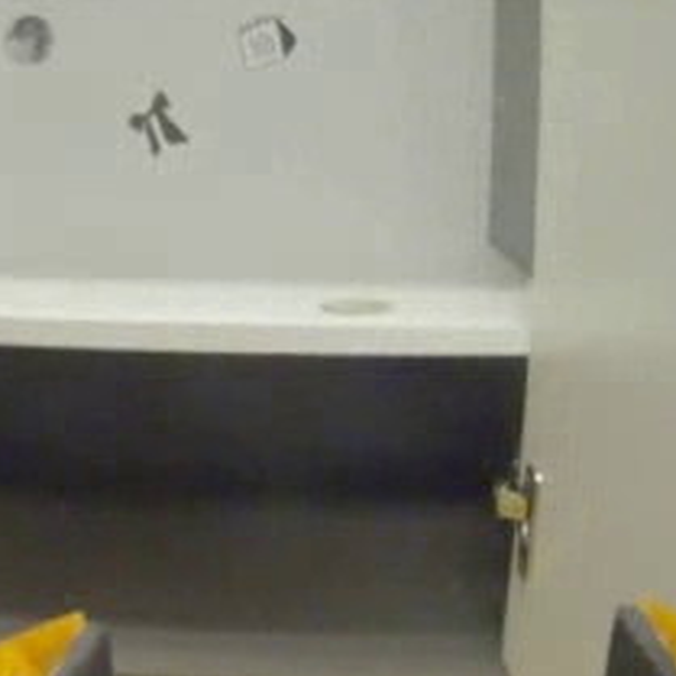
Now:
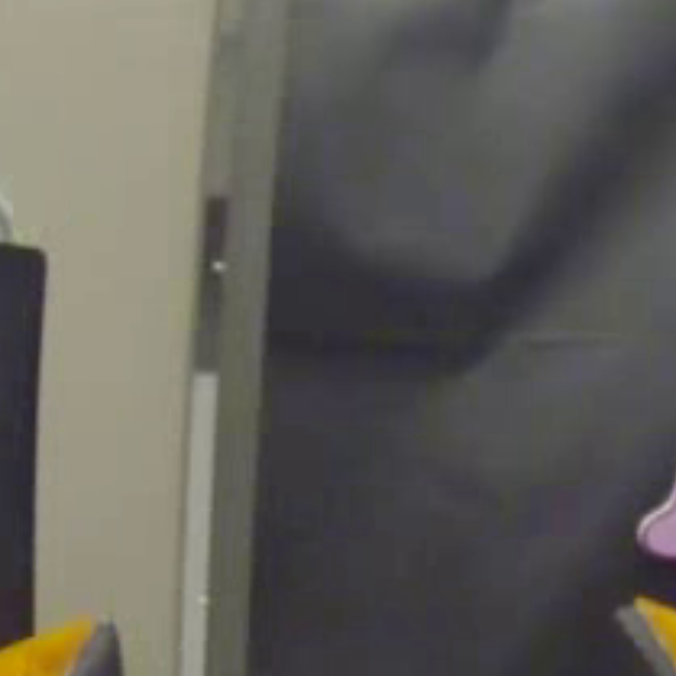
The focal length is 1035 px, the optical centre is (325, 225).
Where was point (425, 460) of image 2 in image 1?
hidden
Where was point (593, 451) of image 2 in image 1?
out of view
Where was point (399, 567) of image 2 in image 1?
hidden
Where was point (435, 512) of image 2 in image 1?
hidden
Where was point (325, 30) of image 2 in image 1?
out of view
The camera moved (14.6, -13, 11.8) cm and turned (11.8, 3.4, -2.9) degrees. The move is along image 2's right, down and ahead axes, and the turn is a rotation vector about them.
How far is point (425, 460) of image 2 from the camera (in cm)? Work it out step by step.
In image 1: hidden, so can't triangulate
Estimated depth ≈ 86.7 cm
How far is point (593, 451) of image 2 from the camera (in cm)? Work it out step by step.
In image 1: out of view, so can't triangulate
Estimated depth ≈ 86.6 cm
